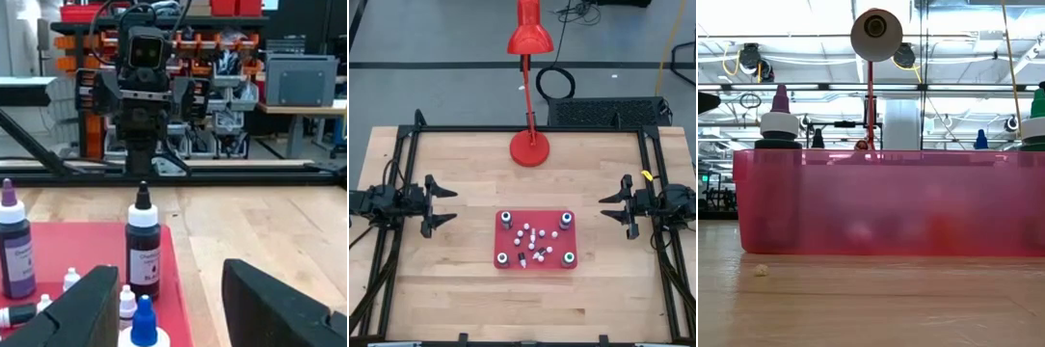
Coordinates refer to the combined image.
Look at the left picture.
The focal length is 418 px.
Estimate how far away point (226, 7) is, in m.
1.752
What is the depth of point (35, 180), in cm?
75.3
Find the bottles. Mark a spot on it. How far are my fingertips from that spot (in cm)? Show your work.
Where the fingertips would meet: pixel (171, 274), depth ≈ 10.9 cm
Bottles: pixel (140, 247), depth ≈ 39.4 cm
Forward = object depth - fingertip depth = 39.4 - 10.9 = 28.5 cm
Right of the fingertips ≈ -0.2 cm
Down from the fingertips ≈ 2.3 cm
Total distance = √(forward² + right² + down²) = √(28.5² + (-0.2)² + 2.3²) = 28.6 cm
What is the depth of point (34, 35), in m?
4.171
